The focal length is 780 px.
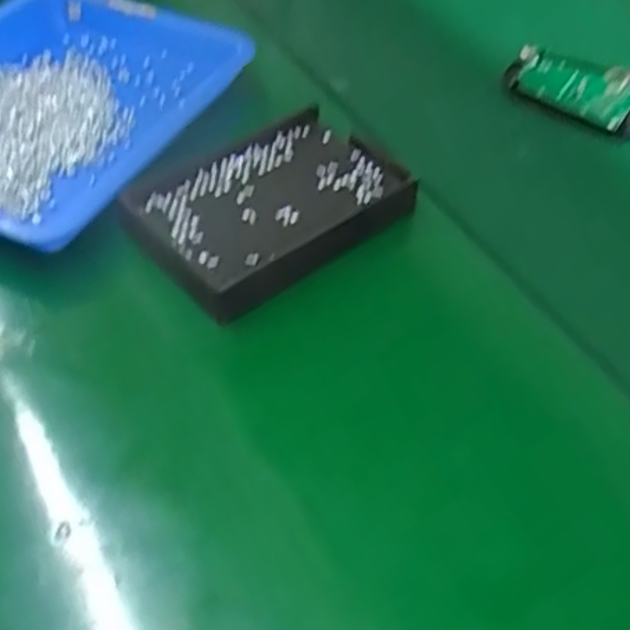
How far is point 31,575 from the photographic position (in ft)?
0.958

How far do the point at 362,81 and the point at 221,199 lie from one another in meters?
0.891

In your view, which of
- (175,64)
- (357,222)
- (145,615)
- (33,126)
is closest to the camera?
(145,615)

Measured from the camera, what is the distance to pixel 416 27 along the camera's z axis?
1.161 meters

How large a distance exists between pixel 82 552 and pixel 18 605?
28 mm

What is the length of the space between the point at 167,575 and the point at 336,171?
0.235 meters

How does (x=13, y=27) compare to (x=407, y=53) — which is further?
(x=407, y=53)

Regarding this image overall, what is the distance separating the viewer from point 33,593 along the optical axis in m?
0.288

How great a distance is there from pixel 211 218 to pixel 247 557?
0.600 ft

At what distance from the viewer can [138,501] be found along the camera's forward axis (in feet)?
1.035

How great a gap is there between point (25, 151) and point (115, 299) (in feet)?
0.416

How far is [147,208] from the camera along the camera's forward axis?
16.27 inches

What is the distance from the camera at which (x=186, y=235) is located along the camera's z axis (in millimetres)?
401

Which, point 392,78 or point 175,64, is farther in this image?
point 392,78

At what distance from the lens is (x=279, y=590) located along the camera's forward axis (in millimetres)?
296

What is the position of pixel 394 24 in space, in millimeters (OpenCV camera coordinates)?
(122, -443, 1176)

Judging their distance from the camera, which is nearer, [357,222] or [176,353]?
[176,353]

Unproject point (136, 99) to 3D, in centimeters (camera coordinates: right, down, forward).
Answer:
(-11.4, -13.8, 49.6)

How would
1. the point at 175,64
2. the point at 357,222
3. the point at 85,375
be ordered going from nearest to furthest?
the point at 85,375 → the point at 357,222 → the point at 175,64

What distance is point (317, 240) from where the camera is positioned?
398mm

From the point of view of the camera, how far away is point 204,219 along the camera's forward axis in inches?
16.16

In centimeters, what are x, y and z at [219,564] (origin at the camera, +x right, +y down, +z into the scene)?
(-3.7, 9.7, 30.2)

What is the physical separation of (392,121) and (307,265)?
94.8 centimetres
